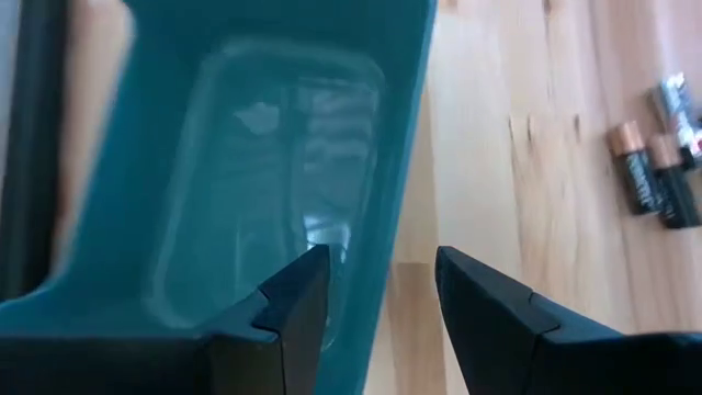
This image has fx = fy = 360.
delta to the teal bin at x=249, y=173 (gripper frame) - left: 6.9 cm, up: 0.2 cm, forward: 9.5 cm
delta to the black-and-copper cylindrical battery at x=627, y=146 (gripper frame) - right: 13.1 cm, up: 2.0 cm, forward: 8.5 cm
